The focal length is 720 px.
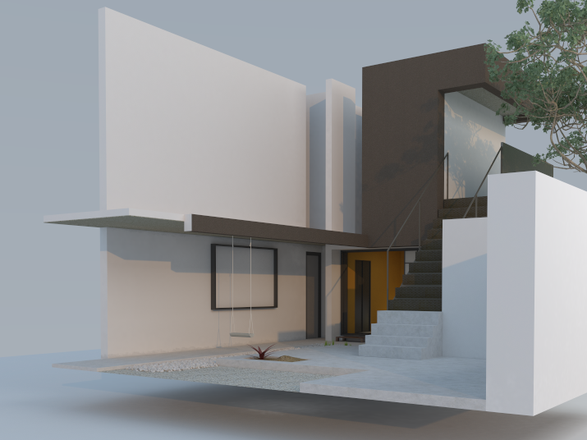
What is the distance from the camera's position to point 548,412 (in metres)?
10.5

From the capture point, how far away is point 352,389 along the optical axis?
7.95 meters

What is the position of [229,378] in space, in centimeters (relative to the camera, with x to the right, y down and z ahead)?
(-87, 214, 970)

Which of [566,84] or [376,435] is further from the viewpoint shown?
[566,84]

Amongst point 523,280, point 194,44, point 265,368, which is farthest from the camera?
point 194,44

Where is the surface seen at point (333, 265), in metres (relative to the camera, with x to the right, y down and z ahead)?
(0.90, 1.01, 16.15)

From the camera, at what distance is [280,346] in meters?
14.4

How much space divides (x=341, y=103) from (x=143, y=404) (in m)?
8.36

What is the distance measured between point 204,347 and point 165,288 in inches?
59.7

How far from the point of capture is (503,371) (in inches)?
272

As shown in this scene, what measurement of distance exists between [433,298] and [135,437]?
5680 mm

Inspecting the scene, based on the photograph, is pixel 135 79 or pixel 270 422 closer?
pixel 270 422

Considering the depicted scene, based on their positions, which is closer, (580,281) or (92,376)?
(580,281)

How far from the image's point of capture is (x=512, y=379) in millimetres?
6852

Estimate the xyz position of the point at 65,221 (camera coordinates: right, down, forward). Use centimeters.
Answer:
(-345, 4, 1130)

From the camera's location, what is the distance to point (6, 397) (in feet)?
40.6

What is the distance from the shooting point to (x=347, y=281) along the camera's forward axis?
16488mm

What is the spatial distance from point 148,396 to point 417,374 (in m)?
5.39

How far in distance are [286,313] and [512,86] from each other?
664cm

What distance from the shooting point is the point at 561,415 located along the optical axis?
10.2 meters

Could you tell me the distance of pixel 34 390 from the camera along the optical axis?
43.5 ft

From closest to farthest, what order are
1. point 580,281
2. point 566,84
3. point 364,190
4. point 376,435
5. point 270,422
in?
point 580,281, point 376,435, point 270,422, point 566,84, point 364,190

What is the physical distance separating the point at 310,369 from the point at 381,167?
6.02 metres
